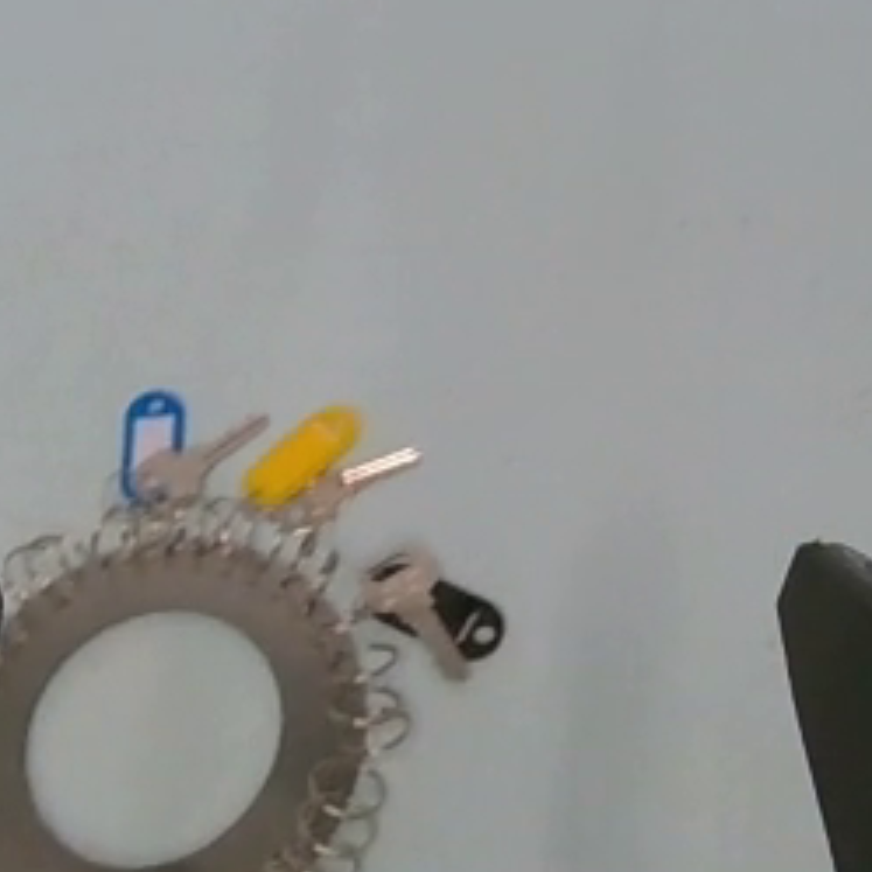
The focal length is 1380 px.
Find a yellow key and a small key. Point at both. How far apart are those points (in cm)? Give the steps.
Yellow key: pixel (323, 439), depth ≈ 49.7 cm
Small key: pixel (176, 474), depth ≈ 50.4 cm
Difference in the image plane ≈ 5.6 cm
Depth difference = 50.4 - 49.7 = 0.7 cm
Distance = sqrt(difference in the image plane^2 + depth difference^2) = sqrt(5.6^2 + 0.7^2) = 5.6 cm
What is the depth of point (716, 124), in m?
0.546
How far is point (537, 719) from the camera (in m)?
0.422
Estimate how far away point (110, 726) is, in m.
0.451
